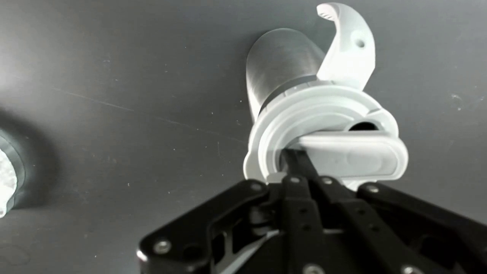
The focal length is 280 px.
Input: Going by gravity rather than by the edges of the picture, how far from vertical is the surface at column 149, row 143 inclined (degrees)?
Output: 90 deg.
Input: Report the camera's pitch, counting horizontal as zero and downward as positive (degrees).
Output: 65 deg.
